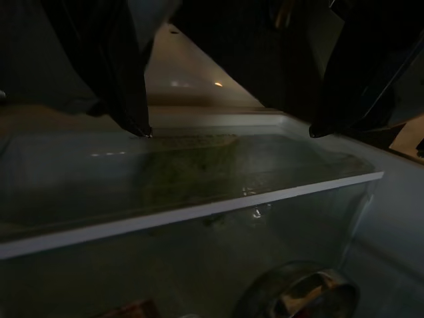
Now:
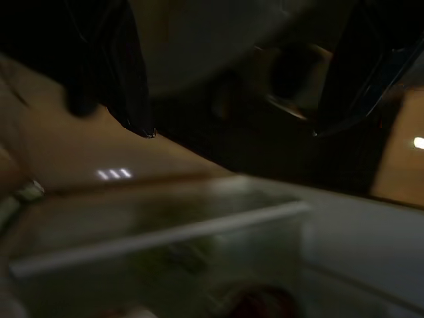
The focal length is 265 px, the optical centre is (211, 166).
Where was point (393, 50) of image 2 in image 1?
on the gripper
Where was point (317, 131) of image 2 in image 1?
on the gripper
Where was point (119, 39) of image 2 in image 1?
on the gripper
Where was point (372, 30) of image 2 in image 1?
on the gripper
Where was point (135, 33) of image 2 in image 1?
on the gripper
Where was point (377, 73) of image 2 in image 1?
on the gripper
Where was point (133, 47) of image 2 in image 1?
on the gripper
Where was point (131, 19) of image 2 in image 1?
on the gripper
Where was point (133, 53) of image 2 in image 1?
on the gripper
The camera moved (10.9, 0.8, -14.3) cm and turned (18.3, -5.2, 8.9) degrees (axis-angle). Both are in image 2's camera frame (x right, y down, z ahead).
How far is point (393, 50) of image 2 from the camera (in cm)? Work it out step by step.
In image 1: it moves with the camera, so can't triangulate
Depth ≈ 7.0 cm
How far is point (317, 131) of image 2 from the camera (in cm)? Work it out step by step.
In image 1: it moves with the camera, so can't triangulate
Depth ≈ 11.2 cm
